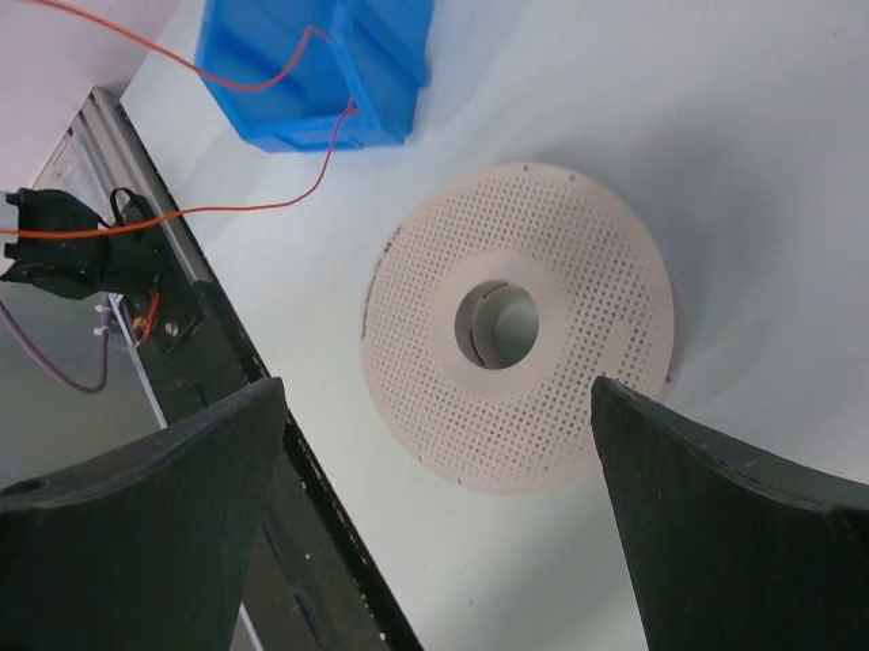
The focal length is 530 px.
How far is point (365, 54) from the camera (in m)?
0.369
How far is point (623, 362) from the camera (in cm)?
28.1
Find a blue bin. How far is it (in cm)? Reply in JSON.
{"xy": [372, 57], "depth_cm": 37.7}
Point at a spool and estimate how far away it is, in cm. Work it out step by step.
Location: (526, 271)
Edges: (398, 439), (631, 210)
Size in the image = √((631 - 398)² + (439 - 210)²) = 327 px
Actual size ≈ 19.5 cm
Depth = focal length × actual size / size in the image = 530 × 19.5 / 327 = 31.6 cm
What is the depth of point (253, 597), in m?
0.468
